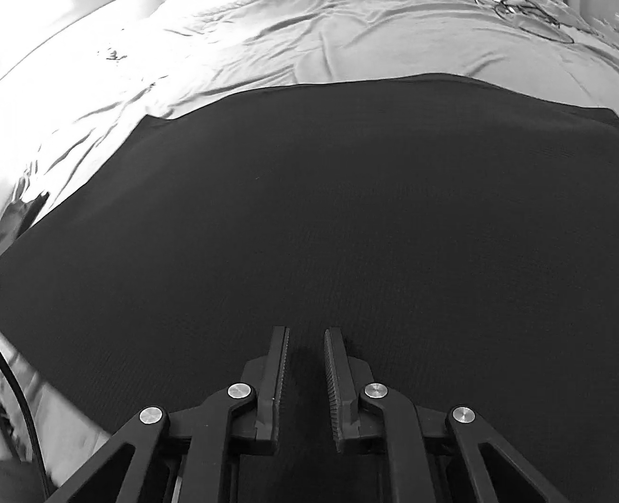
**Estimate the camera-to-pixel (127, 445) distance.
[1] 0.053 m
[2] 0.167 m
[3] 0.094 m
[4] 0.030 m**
1

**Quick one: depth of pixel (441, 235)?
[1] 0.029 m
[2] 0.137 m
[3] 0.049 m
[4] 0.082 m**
2

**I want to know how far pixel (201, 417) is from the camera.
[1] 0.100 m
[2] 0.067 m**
2

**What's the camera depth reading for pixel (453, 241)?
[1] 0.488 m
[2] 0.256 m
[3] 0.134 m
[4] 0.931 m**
3

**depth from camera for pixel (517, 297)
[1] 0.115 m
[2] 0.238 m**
1

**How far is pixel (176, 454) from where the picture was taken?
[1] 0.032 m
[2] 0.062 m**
2

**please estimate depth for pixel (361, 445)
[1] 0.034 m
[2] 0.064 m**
2

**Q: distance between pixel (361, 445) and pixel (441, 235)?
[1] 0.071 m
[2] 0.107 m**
2

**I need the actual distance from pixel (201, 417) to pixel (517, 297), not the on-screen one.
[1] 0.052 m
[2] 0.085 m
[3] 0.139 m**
3

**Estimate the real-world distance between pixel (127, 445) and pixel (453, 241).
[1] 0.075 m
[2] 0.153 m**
2

